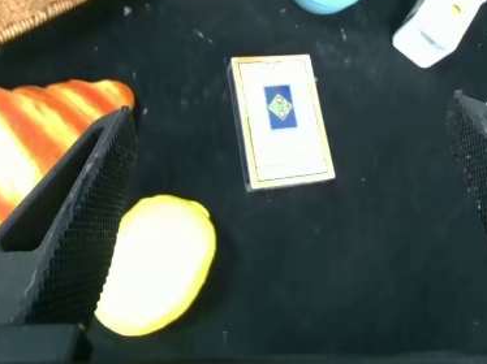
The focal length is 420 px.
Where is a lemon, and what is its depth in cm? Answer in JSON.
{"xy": [164, 248], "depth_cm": 22.1}
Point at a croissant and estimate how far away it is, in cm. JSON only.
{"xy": [27, 121], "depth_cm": 22.9}
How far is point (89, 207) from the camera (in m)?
0.09
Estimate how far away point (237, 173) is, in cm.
29.9
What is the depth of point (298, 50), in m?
0.34
